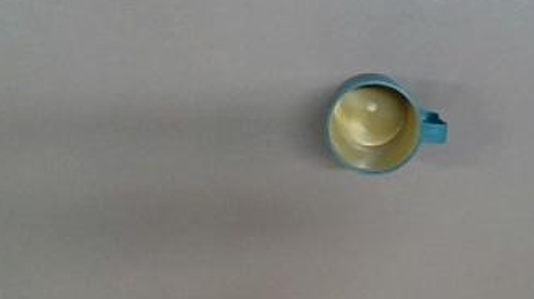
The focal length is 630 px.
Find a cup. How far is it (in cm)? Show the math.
Pixel: (374, 124)
Endpoints: (351, 167), (407, 95)
Apparent size = √((407 − 351)² + (167 − 95)²) = 91 px
Physical size ≈ 8.9 cm
Depth = focal length × physical size / apparent size = 630 × 8.9 / 91 = 61.6 cm
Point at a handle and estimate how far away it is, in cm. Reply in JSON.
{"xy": [433, 128], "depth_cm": 56.9}
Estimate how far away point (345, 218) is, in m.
0.655
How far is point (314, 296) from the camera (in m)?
0.675
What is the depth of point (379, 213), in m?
0.654
